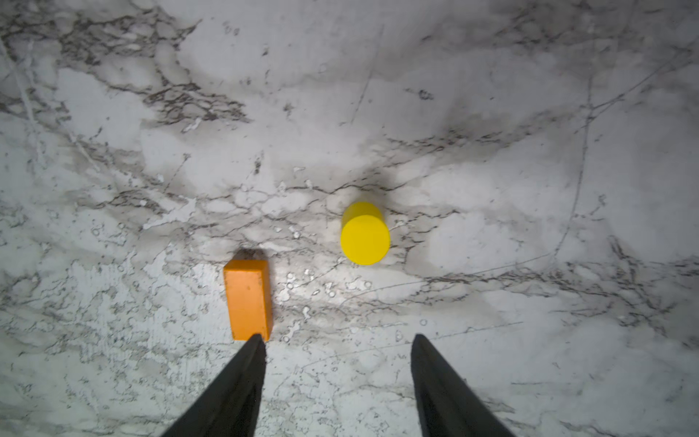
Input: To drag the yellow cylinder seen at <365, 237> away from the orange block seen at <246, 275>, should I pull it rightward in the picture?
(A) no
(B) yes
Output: (B) yes
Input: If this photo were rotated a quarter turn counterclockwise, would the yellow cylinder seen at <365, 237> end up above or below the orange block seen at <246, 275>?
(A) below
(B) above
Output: (B) above
